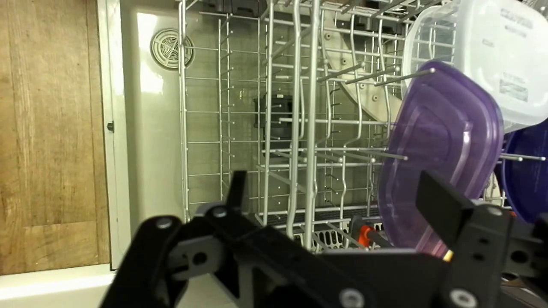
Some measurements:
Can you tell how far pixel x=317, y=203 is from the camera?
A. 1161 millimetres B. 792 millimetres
B.
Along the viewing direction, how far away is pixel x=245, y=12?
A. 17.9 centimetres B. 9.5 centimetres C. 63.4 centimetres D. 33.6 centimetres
C.
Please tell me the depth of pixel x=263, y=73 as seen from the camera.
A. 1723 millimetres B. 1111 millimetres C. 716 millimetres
C.
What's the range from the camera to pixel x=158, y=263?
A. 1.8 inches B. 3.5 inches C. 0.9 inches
B.
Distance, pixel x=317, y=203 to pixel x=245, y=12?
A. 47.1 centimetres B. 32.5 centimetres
A.
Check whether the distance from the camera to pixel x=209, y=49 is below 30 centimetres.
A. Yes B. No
B.
